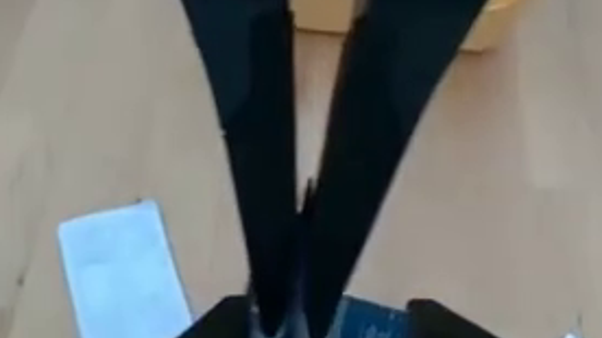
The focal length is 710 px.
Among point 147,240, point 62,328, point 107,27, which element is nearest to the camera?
point 62,328

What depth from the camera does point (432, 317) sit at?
97 mm

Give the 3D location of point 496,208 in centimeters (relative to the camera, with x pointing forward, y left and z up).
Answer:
(42.7, -11.6, -2.4)

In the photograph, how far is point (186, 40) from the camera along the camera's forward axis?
1.531 ft

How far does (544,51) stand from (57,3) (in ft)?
1.096

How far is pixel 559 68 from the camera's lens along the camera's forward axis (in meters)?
0.499

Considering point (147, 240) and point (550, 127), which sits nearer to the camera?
point (147, 240)

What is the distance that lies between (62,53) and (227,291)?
0.633ft

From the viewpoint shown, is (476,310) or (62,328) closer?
(62,328)

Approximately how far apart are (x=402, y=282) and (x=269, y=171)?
297 mm

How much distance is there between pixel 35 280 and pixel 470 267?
0.777ft

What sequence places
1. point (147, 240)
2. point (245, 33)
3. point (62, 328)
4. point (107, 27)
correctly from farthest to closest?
point (107, 27) > point (147, 240) > point (62, 328) > point (245, 33)

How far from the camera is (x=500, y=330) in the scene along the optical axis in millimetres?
383

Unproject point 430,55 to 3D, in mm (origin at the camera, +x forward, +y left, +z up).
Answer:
(102, -18, 16)

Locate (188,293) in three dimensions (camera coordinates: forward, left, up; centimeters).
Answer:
(36.9, 5.9, -6.6)

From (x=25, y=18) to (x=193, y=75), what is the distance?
11.8cm

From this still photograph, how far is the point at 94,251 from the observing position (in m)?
0.373

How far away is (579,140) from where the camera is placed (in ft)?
1.529

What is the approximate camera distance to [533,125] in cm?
46.8

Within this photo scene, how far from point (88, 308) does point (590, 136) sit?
33.0 cm

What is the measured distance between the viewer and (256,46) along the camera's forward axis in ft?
0.333

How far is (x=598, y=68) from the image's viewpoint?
1.656 ft

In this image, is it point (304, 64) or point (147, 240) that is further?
point (304, 64)
